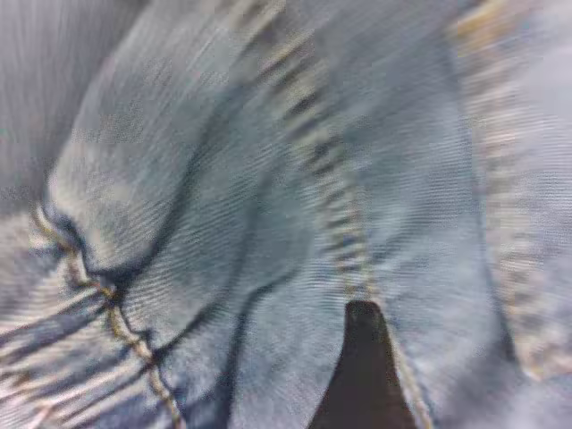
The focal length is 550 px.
* **estimated depth of the point at [199, 26]:** 14.9 centimetres
* **the point at [288, 47] to the point at [390, 382] straight line:** 9.8 centimetres
* **the point at [288, 47] camera range:** 15.3 centimetres
* **farther from lens, the point at [369, 332] or the point at [375, 244]:** the point at [375, 244]
* **3D dist the point at [379, 338] to the point at [199, 26]:** 9.5 centimetres
* **range the point at [369, 332] to the point at [379, 391]:** 2.4 centimetres
* **the point at [379, 338] z-depth:** 11.0 centimetres
